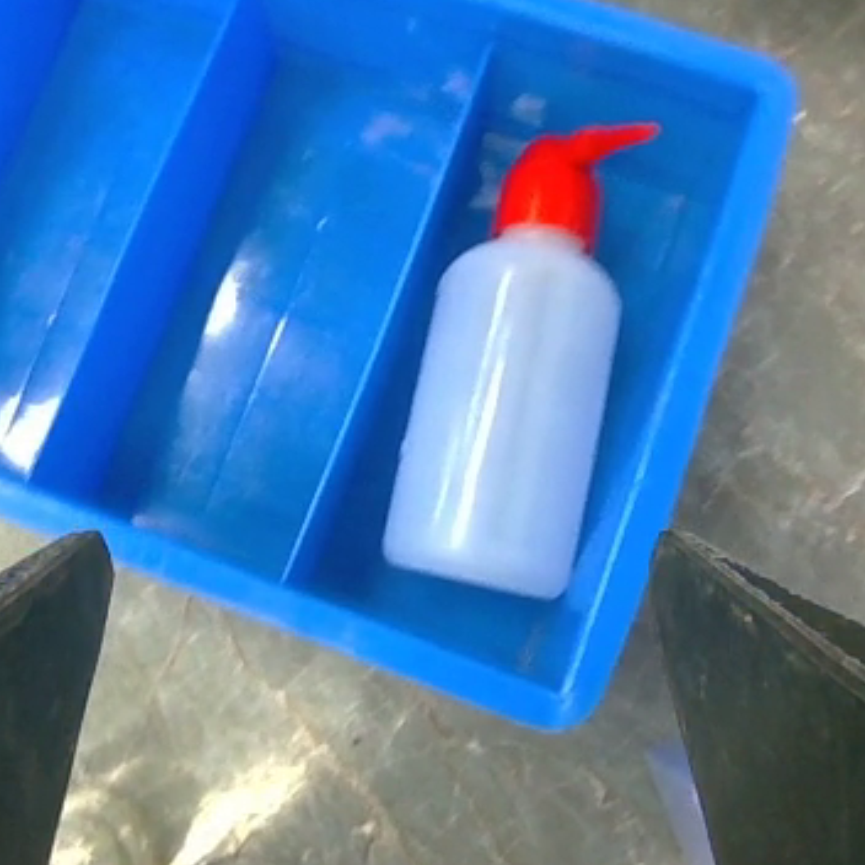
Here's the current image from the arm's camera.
Prompt: Would the gripper have to move left to line up with the squeeze bottle?
Response: no

Prompt: do the fingertips undershoot the blue tray at 52,173 when the gripper goes 9.4 centimetres forward?
Response: yes

Prompt: With respect to the blue tray at 52,173, is the squeeze bottle on the right or the left as seen in the photo?
Response: right

Prompt: Which way, up or down in the image, would the blue tray at 52,173 have to slide to end up at the squeeze bottle?
Response: down

